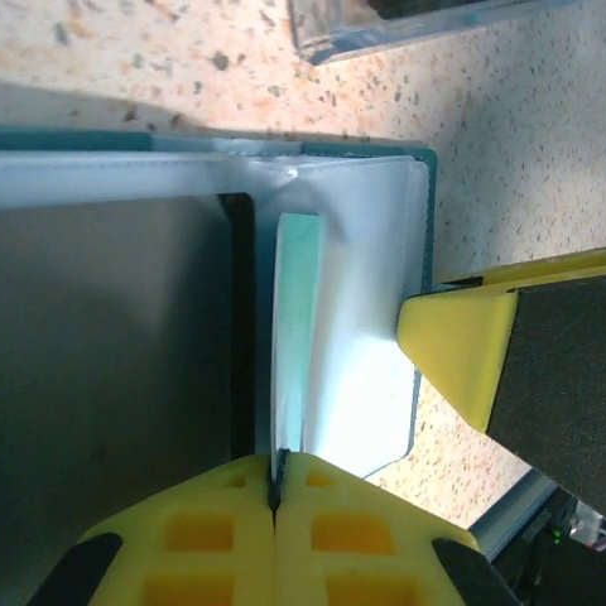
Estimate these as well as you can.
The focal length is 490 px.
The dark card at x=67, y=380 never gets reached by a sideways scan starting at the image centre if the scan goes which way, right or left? right
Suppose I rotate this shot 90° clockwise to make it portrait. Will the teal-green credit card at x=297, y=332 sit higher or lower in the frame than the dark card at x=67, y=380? lower
